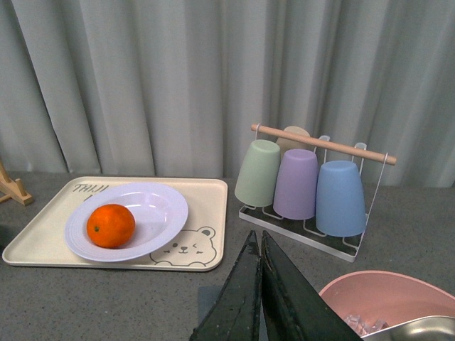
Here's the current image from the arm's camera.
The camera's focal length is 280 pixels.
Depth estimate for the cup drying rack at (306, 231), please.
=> 20.9 in
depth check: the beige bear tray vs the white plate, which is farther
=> The white plate
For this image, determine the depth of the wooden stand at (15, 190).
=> 24.3 in
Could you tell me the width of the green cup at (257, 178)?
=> 2.7 in
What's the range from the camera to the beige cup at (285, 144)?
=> 21.6 in
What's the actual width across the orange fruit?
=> 3.0 in
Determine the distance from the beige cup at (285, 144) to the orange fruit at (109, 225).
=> 13.6 in
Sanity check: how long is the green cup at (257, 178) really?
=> 4.9 in
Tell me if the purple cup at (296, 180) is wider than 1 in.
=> Yes
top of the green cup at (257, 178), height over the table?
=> 6.3 in
